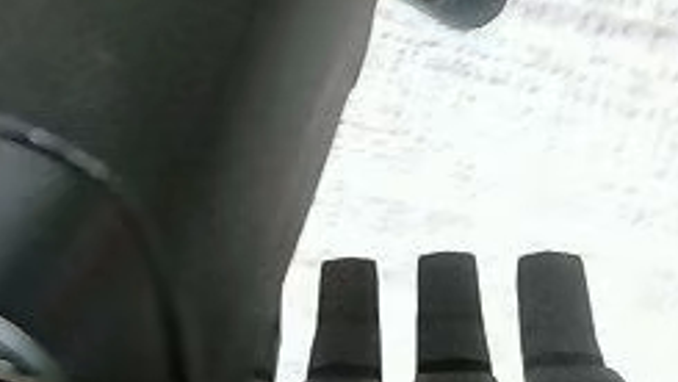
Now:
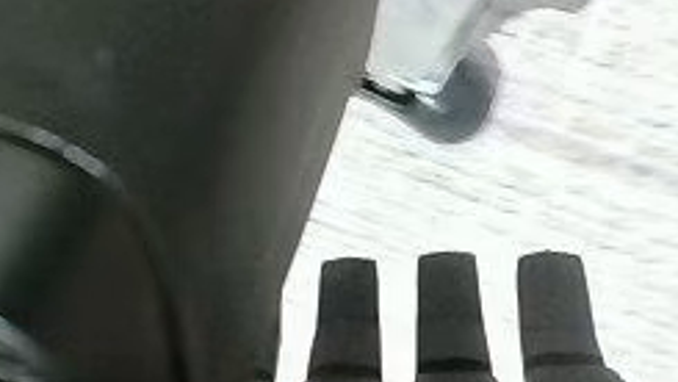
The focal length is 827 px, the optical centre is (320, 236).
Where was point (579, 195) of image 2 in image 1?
[601, 64]
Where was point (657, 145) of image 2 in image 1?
[673, 6]
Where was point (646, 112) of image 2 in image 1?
out of view
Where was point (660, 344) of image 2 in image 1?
out of view
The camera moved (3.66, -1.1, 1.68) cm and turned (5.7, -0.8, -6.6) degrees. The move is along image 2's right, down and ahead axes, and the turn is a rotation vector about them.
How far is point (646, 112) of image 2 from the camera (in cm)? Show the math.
Same point in image 1: out of view, so can't triangulate
Depth by eye ~ 58.7 cm
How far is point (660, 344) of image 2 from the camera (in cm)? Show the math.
Same point in image 1: out of view, so can't triangulate
Depth by eye ~ 58.1 cm
